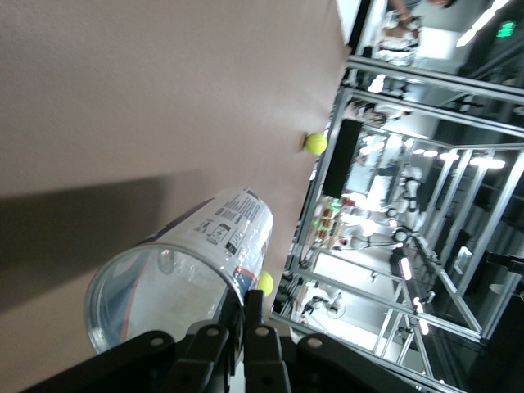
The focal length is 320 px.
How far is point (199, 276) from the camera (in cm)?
23.7
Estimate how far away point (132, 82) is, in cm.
24.3
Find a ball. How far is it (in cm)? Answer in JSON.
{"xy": [315, 141], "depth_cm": 100.6}
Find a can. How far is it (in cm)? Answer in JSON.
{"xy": [172, 282], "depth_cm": 22.3}
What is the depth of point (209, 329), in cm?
12.1
